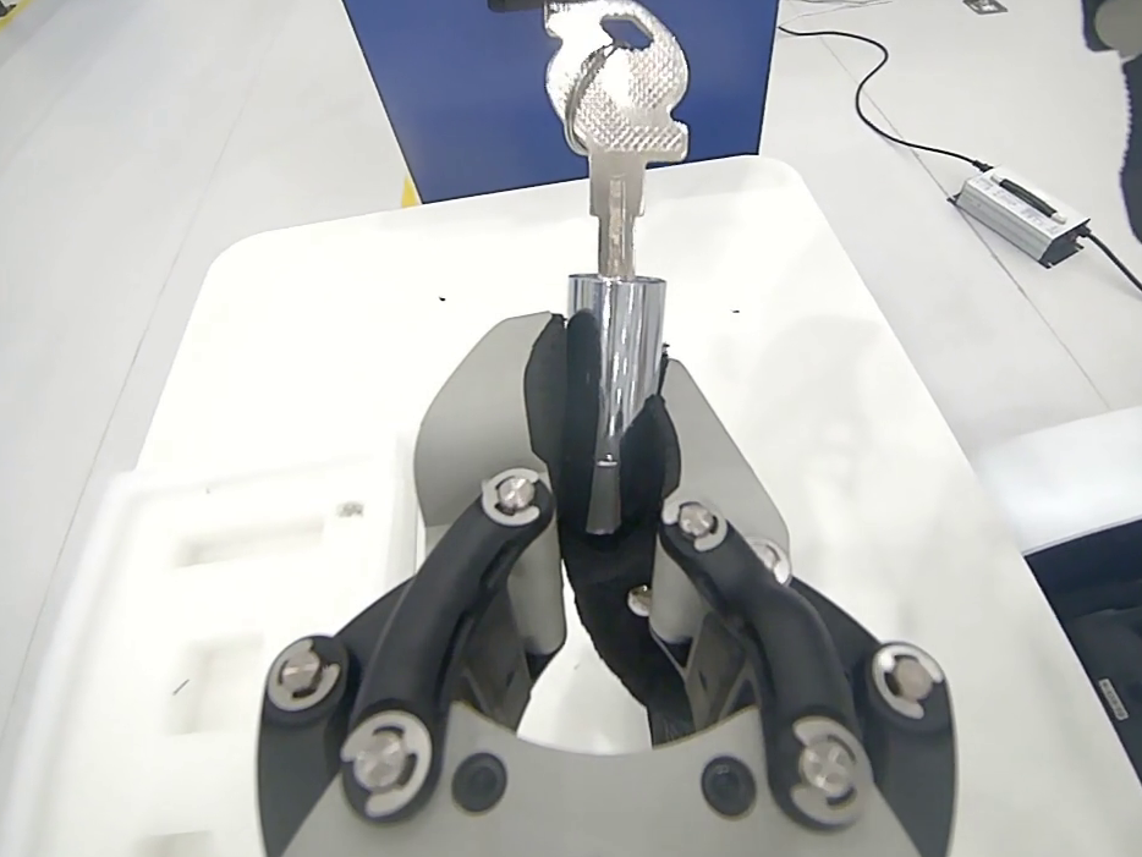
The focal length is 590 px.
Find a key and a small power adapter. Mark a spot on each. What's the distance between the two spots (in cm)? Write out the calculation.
Key: at (611, 94), depth ≈ 11.3 cm
Small power adapter: at (1047, 229), depth ≈ 125.0 cm
Offset in the image plane ≈ 100.3 cm
Depth offset = 125.0 - 11.3 = 113.7 cm
Straight-line distance = sqrt(offset in the image plane^2 + depth offset^2) = sqrt(100.3^2 + 113.7^2) = 151.6 cm
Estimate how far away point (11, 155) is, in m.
1.944
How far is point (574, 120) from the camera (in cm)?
11.4
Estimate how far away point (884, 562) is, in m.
0.352
